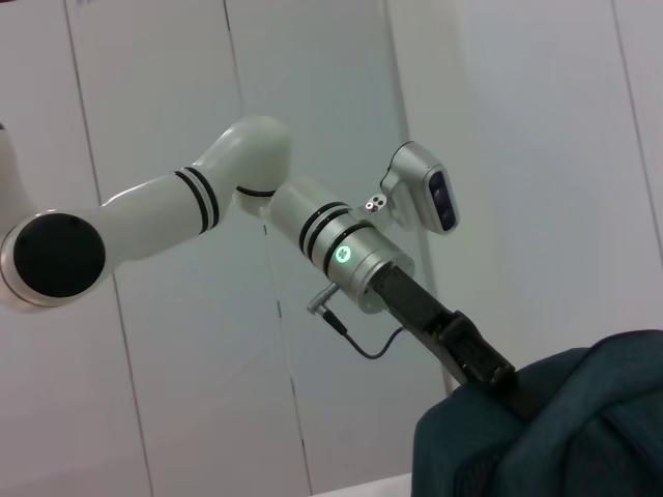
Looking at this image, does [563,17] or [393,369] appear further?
[393,369]

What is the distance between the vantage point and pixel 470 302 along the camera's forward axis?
1.25 metres

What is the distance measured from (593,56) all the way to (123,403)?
126.8cm

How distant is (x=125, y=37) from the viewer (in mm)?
1539

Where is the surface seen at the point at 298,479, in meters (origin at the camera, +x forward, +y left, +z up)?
(1.509, 0.095, -0.548)

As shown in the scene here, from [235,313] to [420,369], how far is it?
0.47 m

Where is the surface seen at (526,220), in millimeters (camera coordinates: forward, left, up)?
(978, -293, 48)

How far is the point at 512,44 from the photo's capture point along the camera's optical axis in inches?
36.86

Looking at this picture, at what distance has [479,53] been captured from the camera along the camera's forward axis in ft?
3.42

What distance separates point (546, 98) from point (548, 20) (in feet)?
0.34

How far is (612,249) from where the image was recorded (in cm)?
79.1

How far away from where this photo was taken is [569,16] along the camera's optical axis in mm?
800

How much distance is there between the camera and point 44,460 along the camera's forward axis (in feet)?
4.98

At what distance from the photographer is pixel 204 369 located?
4.984ft

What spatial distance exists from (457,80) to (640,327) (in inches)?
23.01

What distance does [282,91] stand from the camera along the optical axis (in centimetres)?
153.7

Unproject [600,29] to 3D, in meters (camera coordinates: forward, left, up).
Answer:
(0.750, -0.310, 0.263)

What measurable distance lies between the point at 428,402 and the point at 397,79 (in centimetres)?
78.6

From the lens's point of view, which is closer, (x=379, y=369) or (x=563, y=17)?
(x=563, y=17)

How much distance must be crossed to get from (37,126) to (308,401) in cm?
93.0

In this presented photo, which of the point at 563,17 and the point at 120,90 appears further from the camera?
the point at 120,90
